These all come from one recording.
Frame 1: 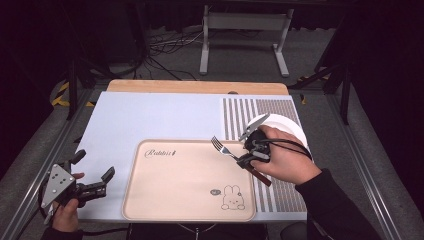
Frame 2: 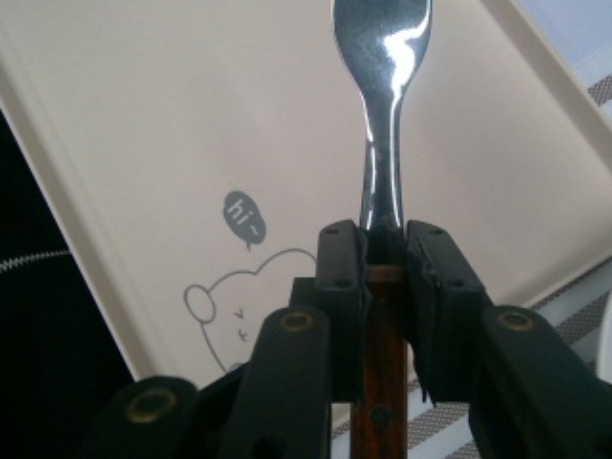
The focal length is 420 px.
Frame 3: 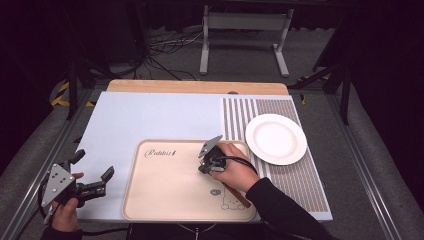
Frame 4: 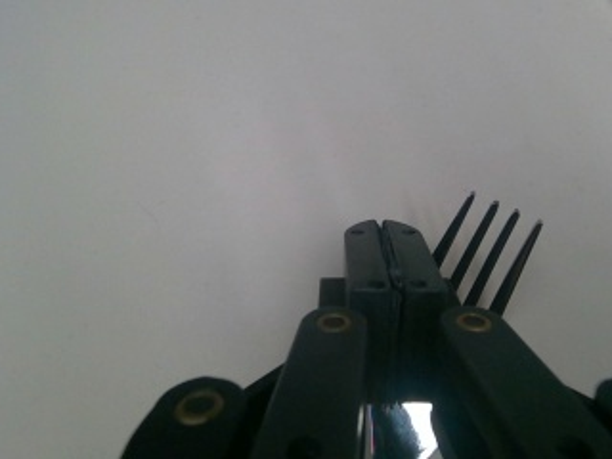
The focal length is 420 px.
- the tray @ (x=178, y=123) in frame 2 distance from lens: 24.2cm
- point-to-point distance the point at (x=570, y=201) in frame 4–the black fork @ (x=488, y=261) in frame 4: 3.1cm
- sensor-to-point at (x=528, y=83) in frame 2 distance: 21.3cm
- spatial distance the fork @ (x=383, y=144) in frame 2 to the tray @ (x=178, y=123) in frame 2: 17.6cm
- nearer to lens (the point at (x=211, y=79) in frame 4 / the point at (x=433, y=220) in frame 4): the point at (x=433, y=220) in frame 4
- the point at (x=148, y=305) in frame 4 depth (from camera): 11.7cm
